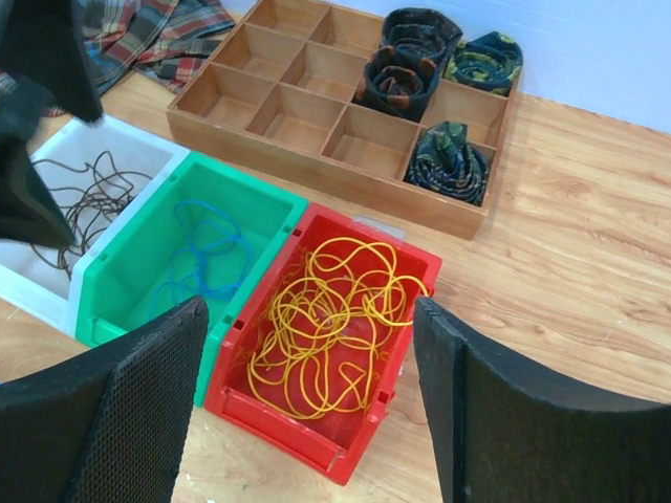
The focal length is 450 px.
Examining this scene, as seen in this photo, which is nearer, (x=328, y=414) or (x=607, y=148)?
(x=328, y=414)

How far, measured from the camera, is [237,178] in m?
0.391

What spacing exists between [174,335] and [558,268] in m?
0.435

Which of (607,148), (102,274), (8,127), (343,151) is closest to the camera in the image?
(8,127)

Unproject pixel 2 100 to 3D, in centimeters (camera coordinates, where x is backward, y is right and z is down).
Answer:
(-14.8, -11.2, -5.1)

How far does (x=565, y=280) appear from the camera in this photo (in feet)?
1.484

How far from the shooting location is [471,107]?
532mm

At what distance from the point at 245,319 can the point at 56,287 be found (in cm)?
21.0

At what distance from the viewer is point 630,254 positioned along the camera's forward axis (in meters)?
0.474

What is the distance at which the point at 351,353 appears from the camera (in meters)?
0.393

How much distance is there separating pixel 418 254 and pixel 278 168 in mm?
196

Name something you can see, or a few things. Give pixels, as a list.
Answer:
- cables (329,314)

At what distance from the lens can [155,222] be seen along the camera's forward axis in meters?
0.380

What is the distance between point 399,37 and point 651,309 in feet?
1.339

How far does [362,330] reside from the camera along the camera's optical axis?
40.1cm

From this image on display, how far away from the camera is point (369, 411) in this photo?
0.303 meters

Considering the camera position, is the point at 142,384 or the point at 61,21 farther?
the point at 61,21

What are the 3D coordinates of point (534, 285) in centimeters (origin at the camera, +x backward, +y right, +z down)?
(-44.7, 19.6, 3.4)
